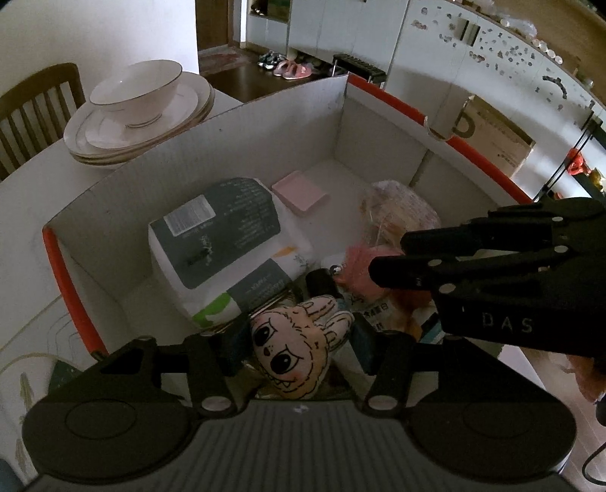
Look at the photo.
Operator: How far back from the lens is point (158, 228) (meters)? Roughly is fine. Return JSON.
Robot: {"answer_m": 0.16}
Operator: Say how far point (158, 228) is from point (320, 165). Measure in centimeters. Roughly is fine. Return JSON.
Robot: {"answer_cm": 20}
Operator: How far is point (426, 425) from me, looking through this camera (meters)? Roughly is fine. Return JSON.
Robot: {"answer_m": 0.05}
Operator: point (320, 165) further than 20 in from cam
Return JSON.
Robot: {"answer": false}
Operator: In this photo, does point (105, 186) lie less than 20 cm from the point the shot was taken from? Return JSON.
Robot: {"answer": true}
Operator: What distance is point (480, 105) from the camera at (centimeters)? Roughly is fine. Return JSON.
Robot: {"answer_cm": 116}
